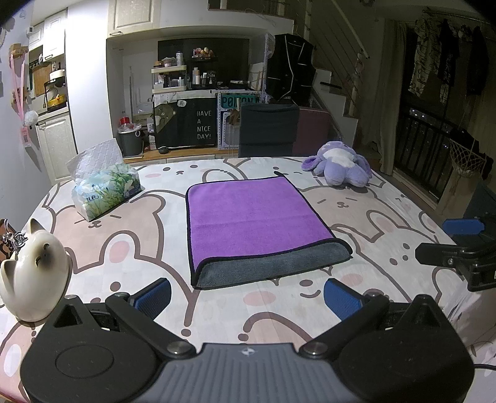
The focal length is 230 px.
| which farther the tissue pack vs the grey underside at (223,273) | tissue pack |
| the white cat figurine/the purple plush toy farther from lens | purple plush toy |
| depth of the purple towel (centimetres) | 49.2 |
| the grey underside at (223,273) width across (centimetres) | 3.7 |
